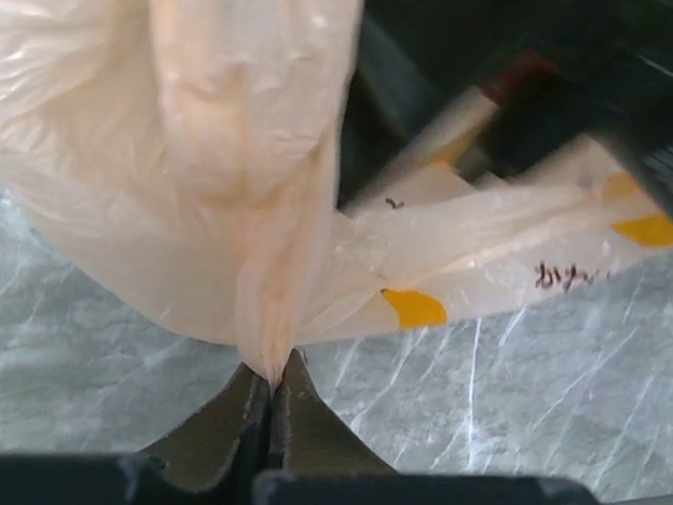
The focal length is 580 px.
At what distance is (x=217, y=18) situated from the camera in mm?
126

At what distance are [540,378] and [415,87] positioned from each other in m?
0.262

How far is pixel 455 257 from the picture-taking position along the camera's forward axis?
0.194m

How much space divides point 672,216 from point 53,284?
19.5cm

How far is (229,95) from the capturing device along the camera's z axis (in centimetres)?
13.2

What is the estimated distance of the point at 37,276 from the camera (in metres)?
0.204

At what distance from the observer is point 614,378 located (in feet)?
1.171

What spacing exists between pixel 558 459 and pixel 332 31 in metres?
0.312

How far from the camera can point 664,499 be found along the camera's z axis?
0.401 metres

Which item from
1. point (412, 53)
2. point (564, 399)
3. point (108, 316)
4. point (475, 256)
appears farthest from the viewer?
point (564, 399)

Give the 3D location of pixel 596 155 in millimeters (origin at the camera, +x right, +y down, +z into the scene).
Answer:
(90, -33, 208)

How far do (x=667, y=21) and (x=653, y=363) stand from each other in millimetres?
324

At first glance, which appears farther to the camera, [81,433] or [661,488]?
[661,488]

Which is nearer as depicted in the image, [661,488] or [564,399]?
[564,399]

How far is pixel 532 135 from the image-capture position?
0.125m

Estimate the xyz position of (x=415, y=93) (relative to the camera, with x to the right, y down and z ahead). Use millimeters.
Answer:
(14, -29, 108)

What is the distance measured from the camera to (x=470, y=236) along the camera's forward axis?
0.642ft

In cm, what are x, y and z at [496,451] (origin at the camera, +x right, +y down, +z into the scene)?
(8.9, 11.1, 32.1)

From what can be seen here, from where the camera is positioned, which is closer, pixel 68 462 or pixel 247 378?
pixel 68 462

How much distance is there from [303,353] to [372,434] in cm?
6.1

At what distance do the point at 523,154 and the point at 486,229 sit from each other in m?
0.071

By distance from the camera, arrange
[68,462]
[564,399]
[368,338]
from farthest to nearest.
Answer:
[564,399], [368,338], [68,462]

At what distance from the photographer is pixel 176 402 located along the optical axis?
0.234 metres
